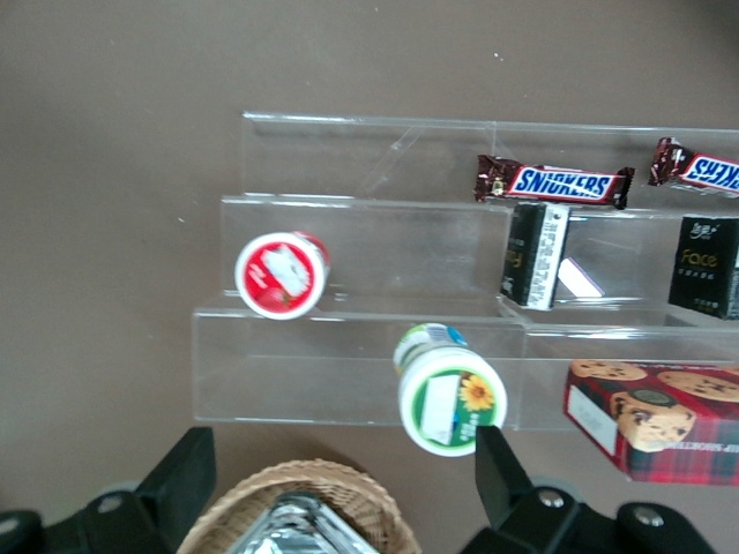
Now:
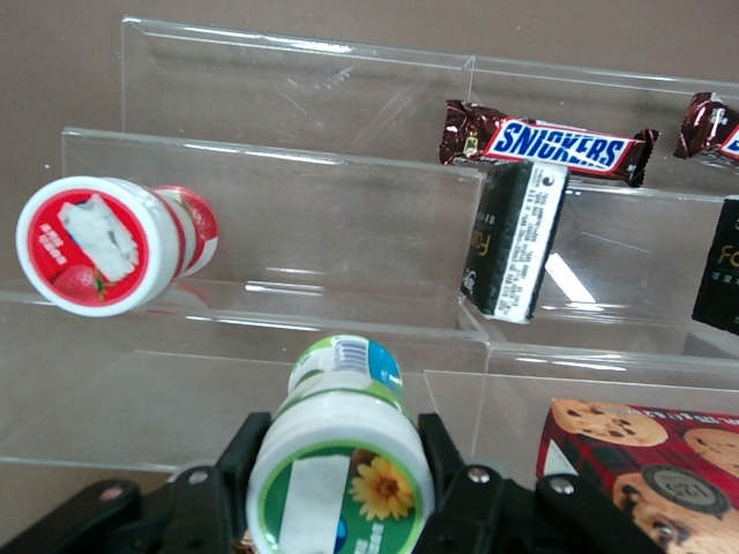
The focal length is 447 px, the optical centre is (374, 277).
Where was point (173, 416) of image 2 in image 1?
[321, 384]
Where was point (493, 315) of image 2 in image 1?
[527, 306]
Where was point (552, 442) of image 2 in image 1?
[572, 386]
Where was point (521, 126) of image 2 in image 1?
[533, 171]
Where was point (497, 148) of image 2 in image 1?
[517, 188]
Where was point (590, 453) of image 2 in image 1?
[597, 385]
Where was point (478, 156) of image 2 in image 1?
[503, 194]
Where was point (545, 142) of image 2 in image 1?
[552, 181]
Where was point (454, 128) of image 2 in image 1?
[484, 175]
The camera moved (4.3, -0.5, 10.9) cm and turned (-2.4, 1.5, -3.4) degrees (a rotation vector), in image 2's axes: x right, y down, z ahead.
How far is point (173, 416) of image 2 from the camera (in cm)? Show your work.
Match in image 1: (321, 384)
Lens distortion: small
Corrected for the turn = (321, 384) rotated by (2.4, -1.5, 3.4) degrees = (304, 361)
Shift in x = 304 − 173 = 131 px
Pixels from centre = 304 − 374 = -70 px
Depth = (focal length × move right − pixels from centre × move ahead) / shift = (447 × 4.3 − (-70) × 10.9) / 131 = (1922.1 − (-763)) / 131 = 2685.1 / 131 = 20.5 cm
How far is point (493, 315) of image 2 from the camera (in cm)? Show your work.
Match in image 1: (527, 306)
Lens distortion: small
Corrected for the turn = (527, 306) rotated by (2.4, -1.5, 3.4) degrees = (512, 296)
Shift in x = 512 − 493 = 19 px
Pixels from centre = 512 − 374 = 138 px
Depth = (focal length × move right − pixels from centre × move ahead) / shift = (447 × 4.3 − 138 × 10.9) / 19 = (1922.1 − 1504.2) / 19 = 417.9 / 19 = 22.0 cm
